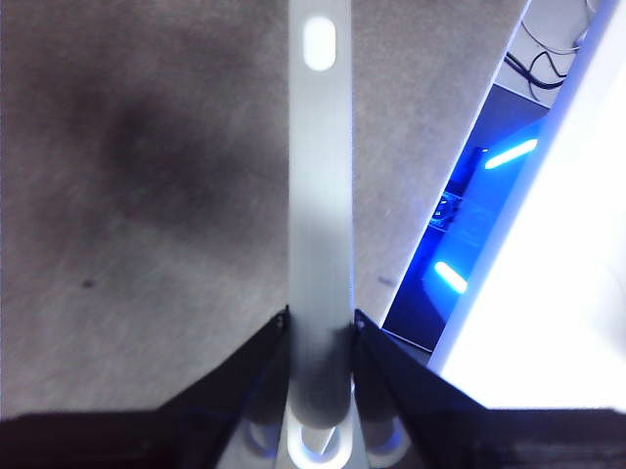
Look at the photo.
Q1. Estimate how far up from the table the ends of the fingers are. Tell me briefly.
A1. The drop is 10.7 centimetres.

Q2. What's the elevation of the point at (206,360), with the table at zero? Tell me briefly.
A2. Its height is 0.0 centimetres.

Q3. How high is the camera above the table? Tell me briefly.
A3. The camera is at 23.8 centimetres.

